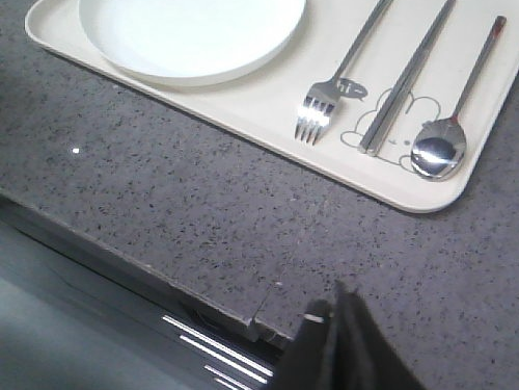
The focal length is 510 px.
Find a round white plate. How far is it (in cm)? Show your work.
Location: (181, 22)
Endpoints: (81, 22), (298, 22)
Size in pixels = 298 − 81 = 217 px
Real size ≈ 17.3 cm
Depth = focal length × real size ÷ size in pixels = 510 × 17.3 ÷ 217 = 40.7 cm
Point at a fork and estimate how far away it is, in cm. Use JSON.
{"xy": [315, 112], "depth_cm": 37.8}
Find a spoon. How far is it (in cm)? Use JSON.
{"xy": [439, 146], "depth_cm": 36.1}
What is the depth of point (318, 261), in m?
0.328
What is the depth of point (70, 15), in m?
0.433
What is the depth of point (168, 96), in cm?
38.7
